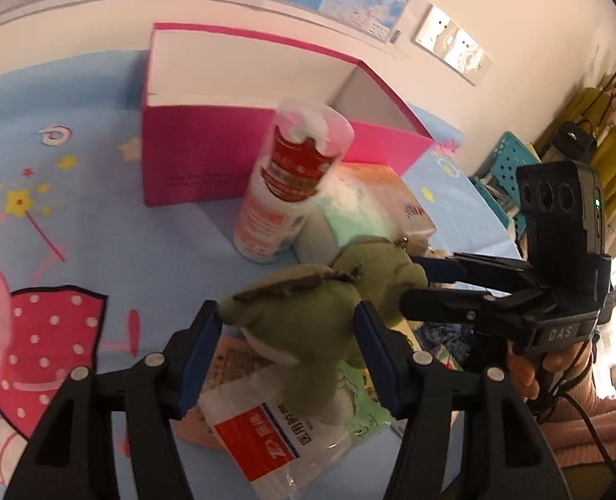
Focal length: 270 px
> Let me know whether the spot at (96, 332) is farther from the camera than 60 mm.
yes
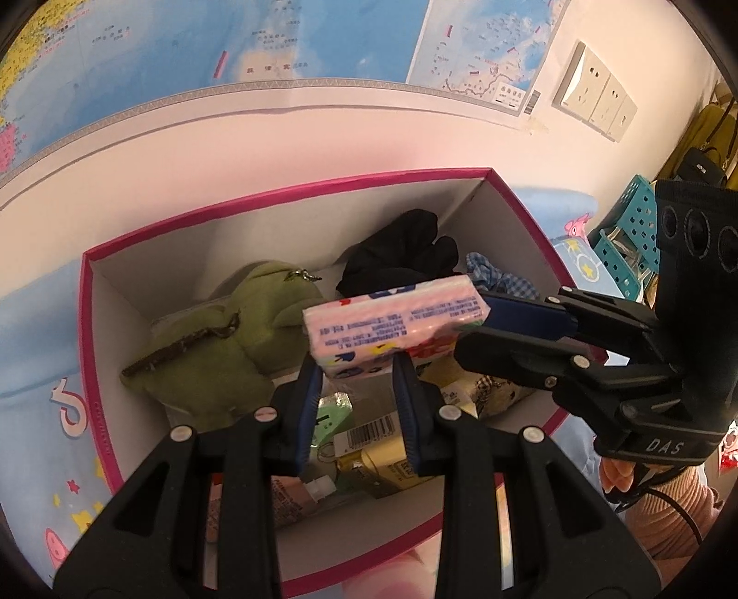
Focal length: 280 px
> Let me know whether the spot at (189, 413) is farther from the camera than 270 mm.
no
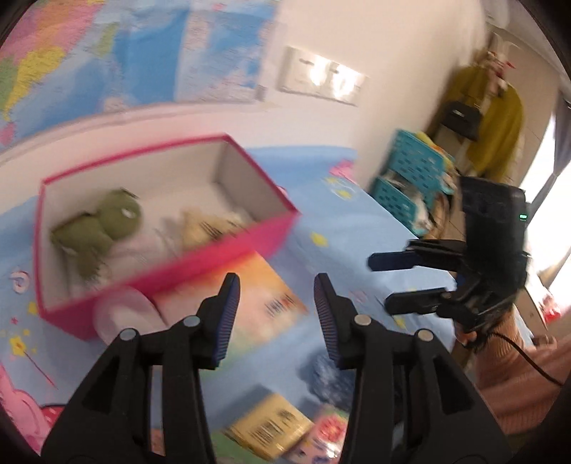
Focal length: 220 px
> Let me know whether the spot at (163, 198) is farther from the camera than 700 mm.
no
